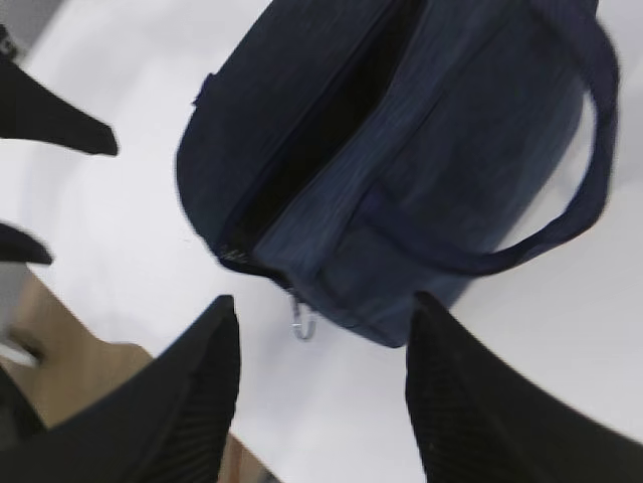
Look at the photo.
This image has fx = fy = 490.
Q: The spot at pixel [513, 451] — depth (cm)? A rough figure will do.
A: 6 cm
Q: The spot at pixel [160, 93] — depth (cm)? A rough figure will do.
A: 52 cm
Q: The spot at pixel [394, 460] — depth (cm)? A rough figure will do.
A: 36 cm
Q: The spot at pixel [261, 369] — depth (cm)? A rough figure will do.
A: 40 cm
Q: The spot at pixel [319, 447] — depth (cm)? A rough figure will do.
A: 38 cm
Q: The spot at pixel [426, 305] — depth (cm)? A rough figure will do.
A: 11 cm
